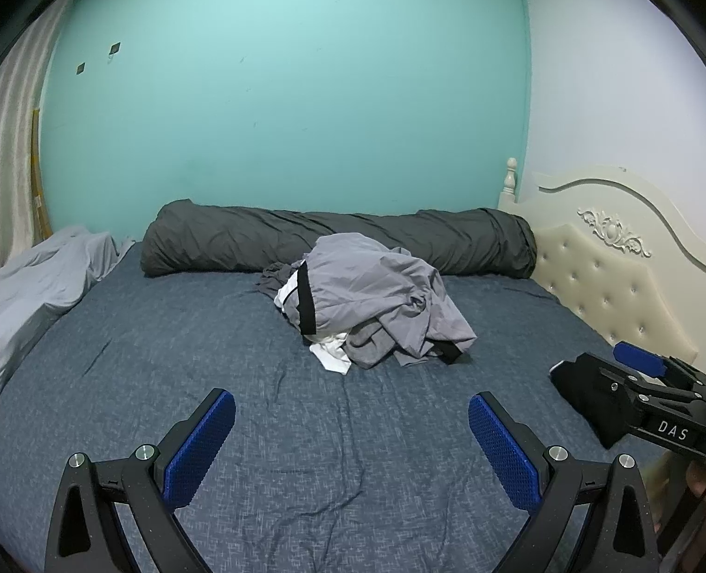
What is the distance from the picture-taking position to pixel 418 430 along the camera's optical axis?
1.694 feet

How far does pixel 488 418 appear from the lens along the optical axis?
89 mm

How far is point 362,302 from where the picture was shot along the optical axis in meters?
0.718

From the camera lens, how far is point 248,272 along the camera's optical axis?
1.046m

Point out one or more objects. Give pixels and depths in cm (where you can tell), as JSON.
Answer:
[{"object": "blue bed sheet", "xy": [210, 361], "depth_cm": 61.7}, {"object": "light grey blanket", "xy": [34, 287]}, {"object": "rolled dark grey duvet", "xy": [280, 236], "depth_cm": 107.6}]

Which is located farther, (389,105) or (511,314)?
(389,105)

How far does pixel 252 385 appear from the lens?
0.575 m

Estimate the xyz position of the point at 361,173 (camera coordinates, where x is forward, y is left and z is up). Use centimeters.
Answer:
(127.2, -3.8, 53.5)

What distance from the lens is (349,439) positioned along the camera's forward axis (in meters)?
0.484

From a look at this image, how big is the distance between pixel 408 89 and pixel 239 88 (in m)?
0.786

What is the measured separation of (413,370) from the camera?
0.683m

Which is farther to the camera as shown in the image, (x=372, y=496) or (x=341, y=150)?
(x=341, y=150)

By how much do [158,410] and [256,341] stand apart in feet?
1.046

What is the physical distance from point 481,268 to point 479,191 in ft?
1.587

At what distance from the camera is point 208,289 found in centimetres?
91.4

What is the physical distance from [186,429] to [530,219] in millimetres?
1523

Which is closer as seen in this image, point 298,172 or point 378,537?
point 378,537

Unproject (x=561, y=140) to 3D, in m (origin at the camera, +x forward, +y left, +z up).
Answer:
(0.999, -1.034, 0.751)
